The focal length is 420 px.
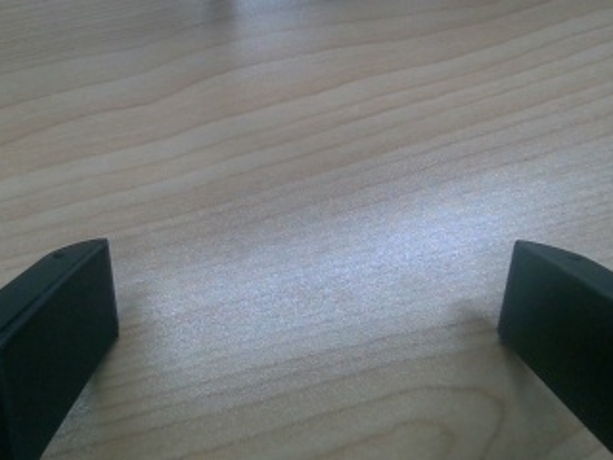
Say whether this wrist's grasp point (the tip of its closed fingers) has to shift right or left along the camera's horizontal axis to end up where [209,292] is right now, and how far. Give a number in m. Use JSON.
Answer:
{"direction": "left", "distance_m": 0.024}

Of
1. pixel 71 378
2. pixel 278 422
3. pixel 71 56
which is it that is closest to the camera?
pixel 71 378

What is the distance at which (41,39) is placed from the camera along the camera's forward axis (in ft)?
0.45

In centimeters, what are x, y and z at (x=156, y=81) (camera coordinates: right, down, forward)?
(-4.9, -4.9, 13.2)

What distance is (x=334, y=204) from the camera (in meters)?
0.12

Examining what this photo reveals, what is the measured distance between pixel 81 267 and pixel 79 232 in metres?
0.04

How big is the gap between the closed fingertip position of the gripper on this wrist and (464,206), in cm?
4.6

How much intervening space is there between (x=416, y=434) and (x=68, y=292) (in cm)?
7.6

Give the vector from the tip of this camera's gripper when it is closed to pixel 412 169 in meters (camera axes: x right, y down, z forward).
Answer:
(0.030, -0.025, 0.009)

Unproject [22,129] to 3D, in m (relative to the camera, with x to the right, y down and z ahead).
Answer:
(-0.087, -0.031, 0.120)

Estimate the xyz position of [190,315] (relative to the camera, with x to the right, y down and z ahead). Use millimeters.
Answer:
(-28, 21, 99)

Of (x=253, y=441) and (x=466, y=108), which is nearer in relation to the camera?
(x=253, y=441)

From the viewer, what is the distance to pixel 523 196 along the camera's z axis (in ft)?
0.40

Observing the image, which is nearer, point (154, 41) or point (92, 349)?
point (92, 349)

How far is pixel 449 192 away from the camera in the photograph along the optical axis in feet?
0.40

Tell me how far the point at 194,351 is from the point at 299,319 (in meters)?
0.03

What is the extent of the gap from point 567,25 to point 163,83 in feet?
0.48

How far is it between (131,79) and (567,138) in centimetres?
13.8

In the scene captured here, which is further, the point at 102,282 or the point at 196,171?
the point at 196,171

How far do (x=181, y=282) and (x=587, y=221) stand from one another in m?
0.11

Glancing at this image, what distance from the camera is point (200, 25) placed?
145mm

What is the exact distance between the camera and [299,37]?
146 mm

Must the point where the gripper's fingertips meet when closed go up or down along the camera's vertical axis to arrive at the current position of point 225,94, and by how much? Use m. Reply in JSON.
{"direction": "up", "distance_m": 0.051}

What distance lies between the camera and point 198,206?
112 mm

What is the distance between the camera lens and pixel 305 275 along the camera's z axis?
0.347 feet

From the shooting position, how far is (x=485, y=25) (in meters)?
0.15

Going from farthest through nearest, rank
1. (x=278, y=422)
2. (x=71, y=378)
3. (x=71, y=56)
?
(x=71, y=56), (x=278, y=422), (x=71, y=378)
